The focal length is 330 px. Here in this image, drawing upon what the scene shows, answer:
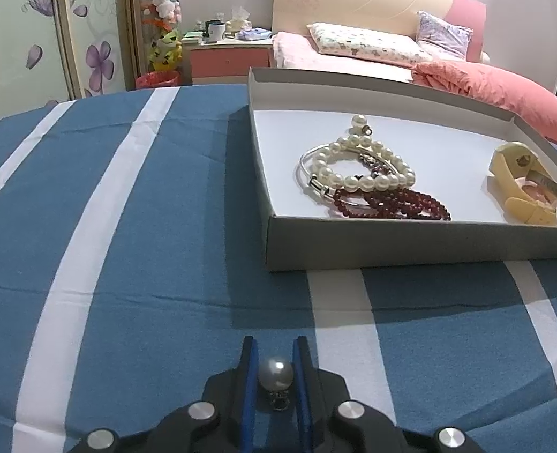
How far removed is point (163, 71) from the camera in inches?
66.63

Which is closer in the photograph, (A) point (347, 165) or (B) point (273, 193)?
(B) point (273, 193)

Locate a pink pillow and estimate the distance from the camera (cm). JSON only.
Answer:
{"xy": [496, 90], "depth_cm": 93.4}

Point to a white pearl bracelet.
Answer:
(362, 168)

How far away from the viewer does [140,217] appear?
0.17 metres

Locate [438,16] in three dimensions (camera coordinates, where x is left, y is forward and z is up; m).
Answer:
(-1.032, 1.648, 1.416)

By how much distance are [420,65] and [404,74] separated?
15.2 cm

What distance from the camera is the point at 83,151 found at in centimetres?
22.8

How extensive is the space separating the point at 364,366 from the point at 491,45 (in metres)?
2.72

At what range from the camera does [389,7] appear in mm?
1643

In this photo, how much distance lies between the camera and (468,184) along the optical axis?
0.23m

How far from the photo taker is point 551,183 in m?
0.19

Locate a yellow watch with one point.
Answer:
(518, 181)

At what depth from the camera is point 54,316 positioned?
125 mm

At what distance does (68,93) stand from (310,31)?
4.254 ft

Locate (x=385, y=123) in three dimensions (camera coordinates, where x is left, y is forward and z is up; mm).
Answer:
(-98, 282, 96)

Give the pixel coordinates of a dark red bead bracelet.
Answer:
(394, 202)

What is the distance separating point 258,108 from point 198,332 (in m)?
0.21

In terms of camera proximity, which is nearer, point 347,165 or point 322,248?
point 322,248

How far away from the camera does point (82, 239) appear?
6.32 inches

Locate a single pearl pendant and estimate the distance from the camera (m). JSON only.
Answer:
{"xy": [275, 372], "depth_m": 0.106}

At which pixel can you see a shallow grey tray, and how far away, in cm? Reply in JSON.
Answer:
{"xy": [384, 253], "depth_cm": 14.9}
